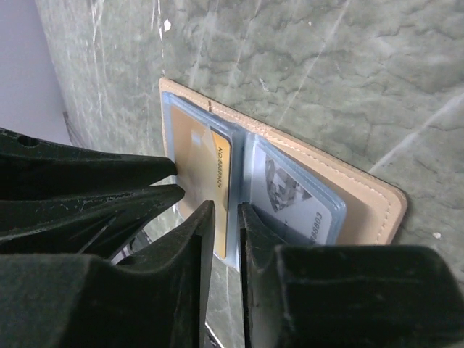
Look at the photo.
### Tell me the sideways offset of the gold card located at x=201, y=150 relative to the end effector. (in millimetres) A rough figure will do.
16 to the left

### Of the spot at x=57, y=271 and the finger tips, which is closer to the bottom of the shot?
the spot at x=57, y=271

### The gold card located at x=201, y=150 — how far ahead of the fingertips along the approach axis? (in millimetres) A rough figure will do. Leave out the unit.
24

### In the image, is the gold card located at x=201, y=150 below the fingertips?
no

